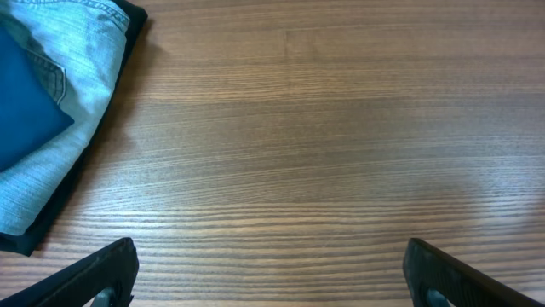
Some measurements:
### how far till the fingertips are even with the black garment @ (20, 244)
No need to be exact.
11 cm

